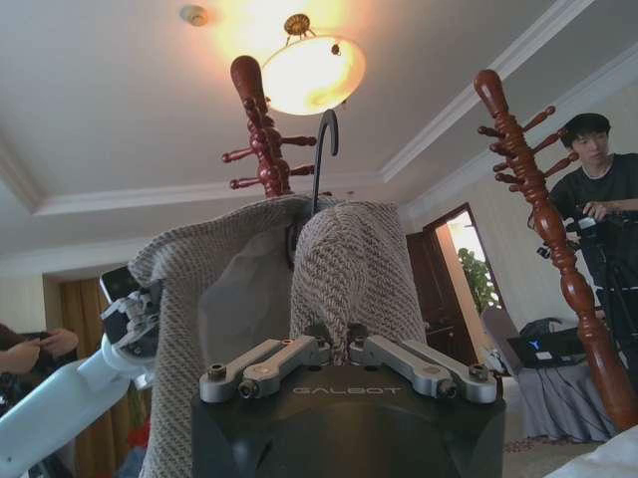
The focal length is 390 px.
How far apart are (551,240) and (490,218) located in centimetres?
347.4

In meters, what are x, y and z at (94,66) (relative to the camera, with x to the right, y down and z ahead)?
(-1.181, -0.945, 2.073)

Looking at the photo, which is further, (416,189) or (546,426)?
(416,189)

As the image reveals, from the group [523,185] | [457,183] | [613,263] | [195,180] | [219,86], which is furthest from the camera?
[457,183]

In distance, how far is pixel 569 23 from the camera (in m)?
2.472

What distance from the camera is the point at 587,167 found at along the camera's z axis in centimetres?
194.0

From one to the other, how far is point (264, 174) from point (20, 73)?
73.17 inches

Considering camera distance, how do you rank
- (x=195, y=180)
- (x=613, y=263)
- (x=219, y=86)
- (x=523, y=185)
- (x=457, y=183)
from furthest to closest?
(x=457, y=183)
(x=195, y=180)
(x=219, y=86)
(x=613, y=263)
(x=523, y=185)

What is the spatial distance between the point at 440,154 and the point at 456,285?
212.2cm

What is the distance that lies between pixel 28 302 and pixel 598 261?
4.692 meters

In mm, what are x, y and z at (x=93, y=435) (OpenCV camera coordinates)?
(-2319, 2035, 4053)

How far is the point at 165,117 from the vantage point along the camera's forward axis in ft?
8.621

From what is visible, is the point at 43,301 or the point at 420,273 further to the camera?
the point at 420,273

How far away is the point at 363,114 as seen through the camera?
10.443 ft

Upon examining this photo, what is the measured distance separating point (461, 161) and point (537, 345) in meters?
2.453

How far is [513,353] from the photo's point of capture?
109.47 inches

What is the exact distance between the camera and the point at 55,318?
161.55 inches

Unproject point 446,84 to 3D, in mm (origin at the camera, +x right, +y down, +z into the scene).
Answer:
(1035, -1244, 3052)

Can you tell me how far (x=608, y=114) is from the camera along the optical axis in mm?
3191

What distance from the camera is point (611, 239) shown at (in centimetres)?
189.2

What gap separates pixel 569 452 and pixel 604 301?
1.005 meters

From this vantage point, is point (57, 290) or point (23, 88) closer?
point (23, 88)

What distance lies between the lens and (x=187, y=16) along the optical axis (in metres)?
1.866
